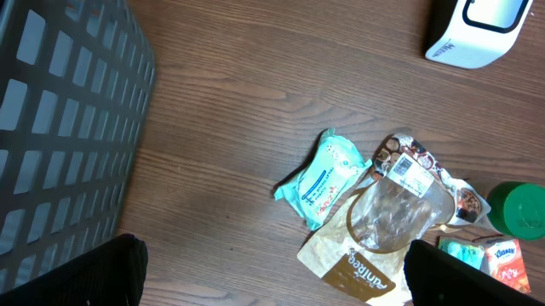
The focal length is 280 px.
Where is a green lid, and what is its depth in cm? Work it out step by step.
Position in the image: (515, 198)
Endpoints: (516, 182), (516, 236)
Size in pixels = 236 − 182 = 54 px
True size ≈ 6.2 cm
Depth = focal length × true size ÷ size in pixels = 280 × 6.2 ÷ 54 = 32.1 cm
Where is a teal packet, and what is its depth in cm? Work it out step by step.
Position in the image: (312, 189)
Endpoints: (296, 210), (351, 143)
Size in pixels = √((351 − 296)² + (210 − 143)²) = 87 px
True size ≈ 11.5 cm
Depth = focal length × true size ÷ size in pixels = 280 × 11.5 ÷ 87 = 37.0 cm
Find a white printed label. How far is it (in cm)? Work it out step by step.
Position in the image: (407, 173)
Endpoints: (403, 187), (419, 165)
Size in pixels = √((419 − 403)² + (187 − 165)²) = 27 px
True size ≈ 3.6 cm
Depth = focal length × true size ÷ size in pixels = 280 × 3.6 ÷ 27 = 37.3 cm
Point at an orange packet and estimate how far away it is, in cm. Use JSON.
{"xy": [502, 266], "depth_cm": 37.1}
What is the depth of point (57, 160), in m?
0.18
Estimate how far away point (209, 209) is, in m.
0.38
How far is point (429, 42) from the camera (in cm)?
39.1
